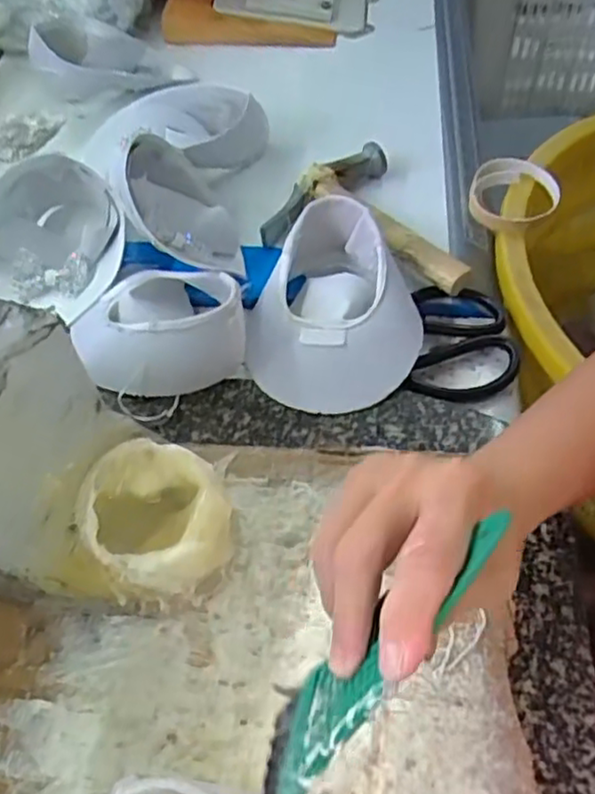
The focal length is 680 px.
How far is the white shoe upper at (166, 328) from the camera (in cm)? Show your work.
Edges: (70, 333), (245, 333)
Real size ≈ 11.9 cm
Apparent size = 245 - 70 = 175 px
Distance from the camera = focal length · real size / apparent size = 680 · 11.9 / 175 = 46.2 cm
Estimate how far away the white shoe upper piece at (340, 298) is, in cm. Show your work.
Edges: (333, 194), (333, 415)
Real size ≈ 15.3 cm
Apparent size = 415 - 194 = 221 px
Distance from the camera = focal length · real size / apparent size = 680 · 15.3 / 221 = 47.1 cm
